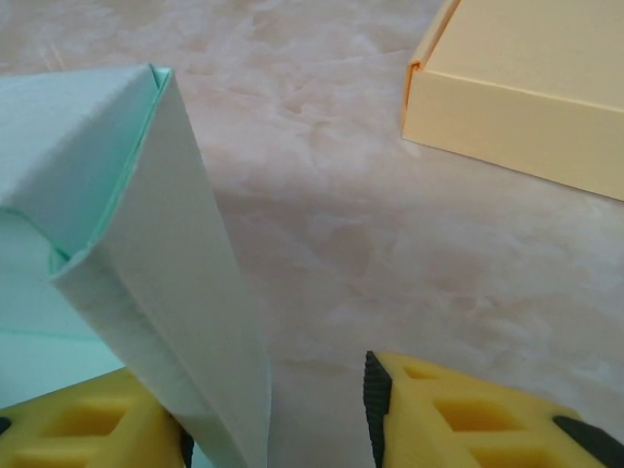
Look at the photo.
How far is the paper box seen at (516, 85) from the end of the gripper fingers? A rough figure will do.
152 mm.

